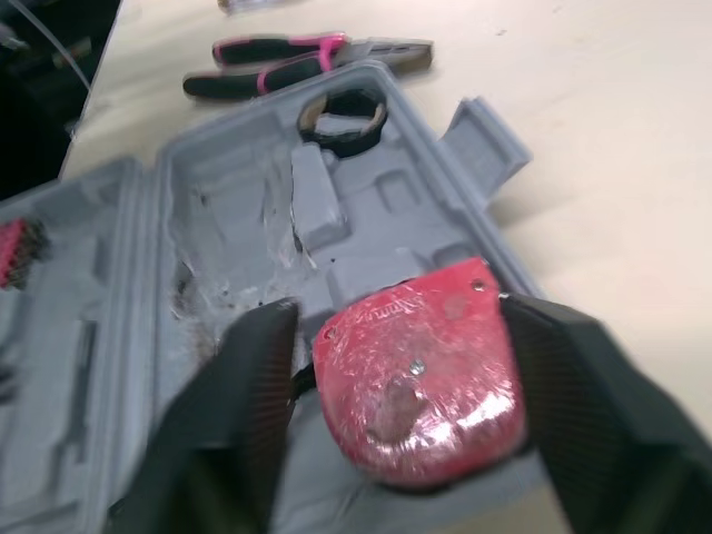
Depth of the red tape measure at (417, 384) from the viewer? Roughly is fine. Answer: ~5 inches
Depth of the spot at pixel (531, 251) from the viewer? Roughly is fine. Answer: ~6 inches
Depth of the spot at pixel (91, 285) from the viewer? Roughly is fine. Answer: ~7 inches
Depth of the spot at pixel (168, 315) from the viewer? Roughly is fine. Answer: ~6 inches
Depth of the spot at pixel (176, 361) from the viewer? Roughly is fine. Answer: ~6 inches
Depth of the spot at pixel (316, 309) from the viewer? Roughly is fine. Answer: ~6 inches
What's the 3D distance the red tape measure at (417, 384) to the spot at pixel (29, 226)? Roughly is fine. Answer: ~8 inches
